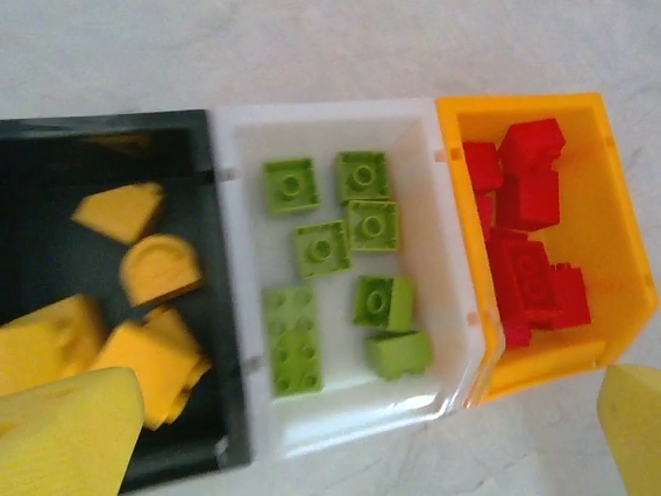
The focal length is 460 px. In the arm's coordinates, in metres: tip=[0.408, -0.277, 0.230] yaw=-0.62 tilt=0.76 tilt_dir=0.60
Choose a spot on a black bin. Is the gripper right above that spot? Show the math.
Black bin: at (58, 161)
Spot straight below the gripper: (270, 354)
Offset right in the image ≈ -0.112 m
Offset up in the image ≈ 0.097 m
Image right, in the arm's axes = (cos(yaw), sin(yaw)) = (cos(-0.62), sin(-0.62)) = (0.814, -0.581)
Image up, in the arm's axes = (-sin(yaw), cos(yaw)) = (0.581, 0.814)
Move = offset right · image right + offset up · image up = -0.112 · (0.814, -0.581) + 0.097 · (0.581, 0.814) = (-0.035, 0.144) m
Target = tip + move = (0.408, -0.277) + (-0.035, 0.144) = (0.373, -0.133) m
Distance to move = √((-0.035)² + 0.144²) = 0.148 m
Lined up (within 0.02 m)? 0.148 ≥ 0.02, so no
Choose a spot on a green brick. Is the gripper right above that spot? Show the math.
Green brick: at (288, 306)
Spot straight below the gripper: (270, 354)
Offset right in the image ≈ 0.010 m
Offset up in the image ≈ 0.028 m
Image right, in the arm's axes = (cos(yaw), sin(yaw)) = (cos(-0.62), sin(-0.62)) = (0.814, -0.581)
Image up, in the arm's axes = (-sin(yaw), cos(yaw)) = (0.581, 0.814)
Move = offset right · image right + offset up · image up = 0.010 · (0.814, -0.581) + 0.028 · (0.581, 0.814) = (0.024, 0.017) m
Target = tip + move = (0.408, -0.277) + (0.024, 0.017) = (0.432, -0.260) m
Distance to move = √(0.024² + 0.017²) = 0.029 m
Lined up (within 0.02 m)? 0.029 ≥ 0.02, so no
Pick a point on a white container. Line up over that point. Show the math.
White container: at (357, 405)
Spot straight below the gripper: (270, 354)
Offset right in the image ≈ 0.045 m
Offset up in the image ≈ -0.027 m
Image right, in the arm's axes = (cos(yaw), sin(yaw)) = (cos(-0.62), sin(-0.62)) = (0.814, -0.581)
Image up, in the arm's axes = (-sin(yaw), cos(yaw)) = (0.581, 0.814)
Move = offset right · image right + offset up · image up = 0.045 · (0.814, -0.581) + (-0.027) · (0.581, 0.814) = (0.021, -0.048) m
Target = tip + move = (0.408, -0.277) + (0.021, -0.048) = (0.429, -0.325) m
Distance to move = √(0.021² + (-0.048)²) = 0.052 m
Lined up already (within 0.02 m)? 0.052 ≥ 0.02, so no
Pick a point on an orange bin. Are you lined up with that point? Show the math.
Orange bin: at (596, 239)
Spot straight below the gripper: (270, 354)
Offset right in the image ≈ 0.204 m
Offset up in the image ≈ 0.070 m
Image right, in the arm's axes = (cos(yaw), sin(yaw)) = (cos(-0.62), sin(-0.62)) = (0.814, -0.581)
Image up, in the arm's axes = (-sin(yaw), cos(yaw)) = (0.581, 0.814)
Move = offset right · image right + offset up · image up = 0.204 · (0.814, -0.581) + 0.070 · (0.581, 0.814) = (0.207, -0.062) m
Target = tip + move = (0.408, -0.277) + (0.207, -0.062) = (0.615, -0.339) m
Distance to move = √(0.207² + (-0.062)²) = 0.216 m
Lined up (within 0.02 m)? 0.216 ≥ 0.02, so no
